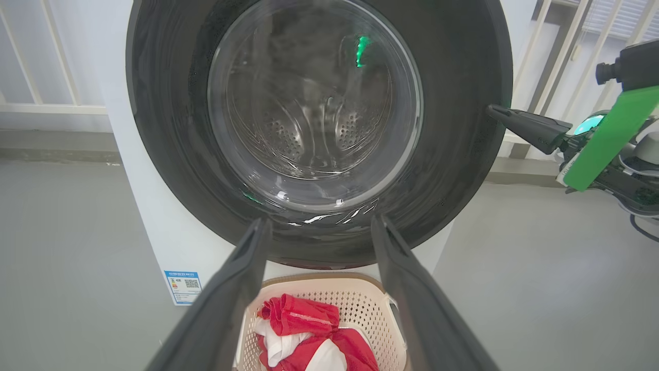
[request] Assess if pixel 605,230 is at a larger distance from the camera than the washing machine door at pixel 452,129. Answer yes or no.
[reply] yes
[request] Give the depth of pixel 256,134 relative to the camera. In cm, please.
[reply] approximately 42.3cm
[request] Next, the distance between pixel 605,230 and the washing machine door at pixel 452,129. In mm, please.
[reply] approximately 1278mm
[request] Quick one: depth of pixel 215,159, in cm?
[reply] approximately 39.9cm
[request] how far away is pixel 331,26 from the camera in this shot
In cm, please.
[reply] approximately 33.1cm
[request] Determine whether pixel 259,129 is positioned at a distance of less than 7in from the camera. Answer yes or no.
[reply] no
